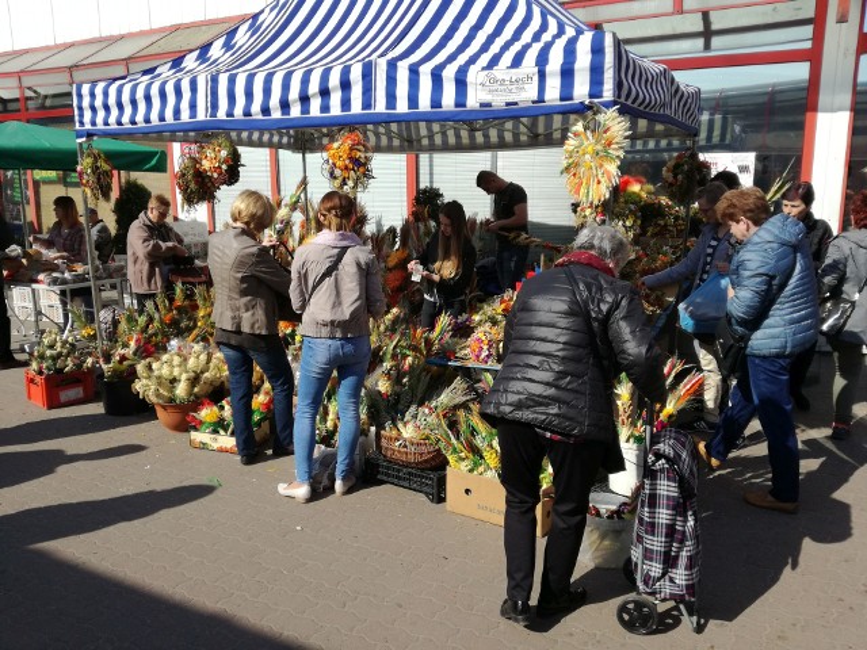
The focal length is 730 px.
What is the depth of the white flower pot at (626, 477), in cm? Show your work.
Endpoints: (639, 444), (619, 495)
Real span ≈ 29.5 cm
Apparent span = √((639 − 619)² + (495 − 444)²) = 55 px
Distance from the camera = focal length × real span / apparent span = 730 × 29.5 / 55 = 391.5 cm
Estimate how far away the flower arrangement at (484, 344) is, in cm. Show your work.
Endpoints: (486, 324), (486, 364)
Real span ≈ 26.0 cm
Apparent span = 364 − 324 = 40 px
Distance from the camera = focal length × real span / apparent span = 730 × 26.0 / 40 = 474.5 cm
